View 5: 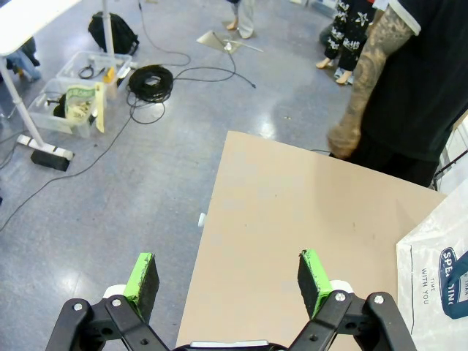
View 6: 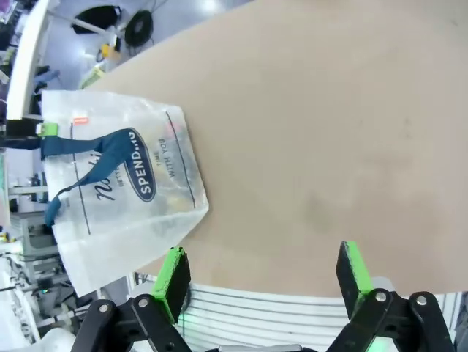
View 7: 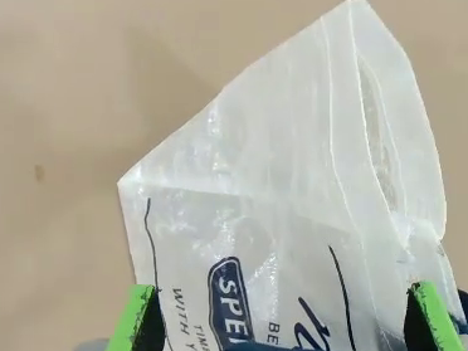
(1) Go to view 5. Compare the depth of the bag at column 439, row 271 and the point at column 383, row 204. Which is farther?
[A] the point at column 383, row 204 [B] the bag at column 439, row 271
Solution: A
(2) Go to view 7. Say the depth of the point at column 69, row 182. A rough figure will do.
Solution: 0.4 m
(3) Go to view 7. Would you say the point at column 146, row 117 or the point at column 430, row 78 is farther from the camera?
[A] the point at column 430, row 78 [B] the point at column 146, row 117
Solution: A
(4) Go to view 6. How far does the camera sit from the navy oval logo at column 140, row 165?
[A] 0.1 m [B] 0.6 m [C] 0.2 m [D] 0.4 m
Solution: D
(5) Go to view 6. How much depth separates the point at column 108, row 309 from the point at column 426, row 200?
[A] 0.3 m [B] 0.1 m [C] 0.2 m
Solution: C
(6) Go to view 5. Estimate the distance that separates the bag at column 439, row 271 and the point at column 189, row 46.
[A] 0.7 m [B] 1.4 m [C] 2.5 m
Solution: C
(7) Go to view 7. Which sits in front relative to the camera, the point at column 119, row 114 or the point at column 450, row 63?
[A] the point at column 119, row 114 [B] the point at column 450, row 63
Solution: A
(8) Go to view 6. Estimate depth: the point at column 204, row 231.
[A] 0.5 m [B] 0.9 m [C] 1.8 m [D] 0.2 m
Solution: A
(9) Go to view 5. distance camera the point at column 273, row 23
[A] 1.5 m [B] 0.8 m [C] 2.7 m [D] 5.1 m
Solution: C
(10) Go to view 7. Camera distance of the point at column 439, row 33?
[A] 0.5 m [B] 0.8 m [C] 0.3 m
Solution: A
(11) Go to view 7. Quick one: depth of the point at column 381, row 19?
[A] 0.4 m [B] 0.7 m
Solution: A
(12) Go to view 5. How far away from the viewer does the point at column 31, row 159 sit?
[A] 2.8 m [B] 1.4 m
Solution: B
